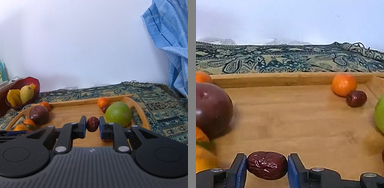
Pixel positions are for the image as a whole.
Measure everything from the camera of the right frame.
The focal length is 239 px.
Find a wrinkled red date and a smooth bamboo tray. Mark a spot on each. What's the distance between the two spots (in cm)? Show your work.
Wrinkled red date: at (267, 169), depth ≈ 14.0 cm
Smooth bamboo tray: at (301, 124), depth ≈ 27.9 cm
Gap in the image plane ≈ 4.3 cm
Depth gap = 27.9 - 14.0 = 13.9 cm
Total distance = sqrt(gap in the image plane^2 + depth gap^2) = sqrt(4.3^2 + 13.9^2) = 14.5 cm
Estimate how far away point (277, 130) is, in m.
0.269
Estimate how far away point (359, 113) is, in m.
0.303
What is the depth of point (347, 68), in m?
0.448
